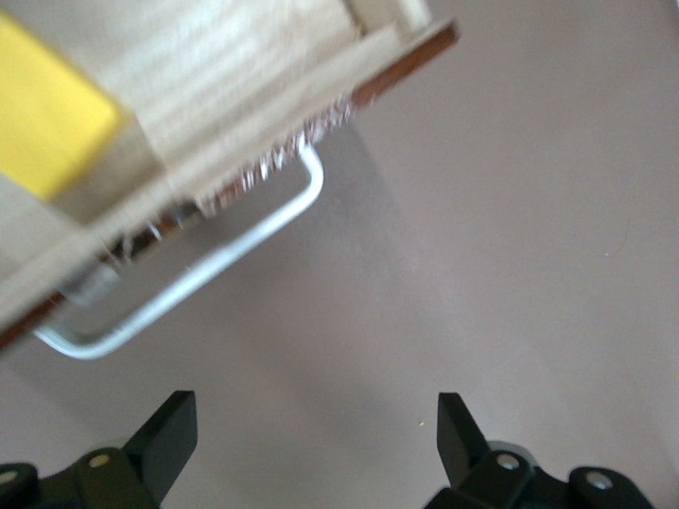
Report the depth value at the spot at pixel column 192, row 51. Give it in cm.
21.2 cm

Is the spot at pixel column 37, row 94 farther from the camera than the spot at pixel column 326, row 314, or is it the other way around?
The spot at pixel column 326, row 314

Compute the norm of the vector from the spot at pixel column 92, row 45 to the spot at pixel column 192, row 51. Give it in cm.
4.6 cm

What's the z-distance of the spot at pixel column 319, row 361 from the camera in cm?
41.8 cm

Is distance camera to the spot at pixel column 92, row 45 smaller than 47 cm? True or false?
True

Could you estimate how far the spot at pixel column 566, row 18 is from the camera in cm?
40.2 cm

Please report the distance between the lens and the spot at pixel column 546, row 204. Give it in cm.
45.4 cm

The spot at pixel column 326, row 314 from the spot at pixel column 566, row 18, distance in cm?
37.6 cm

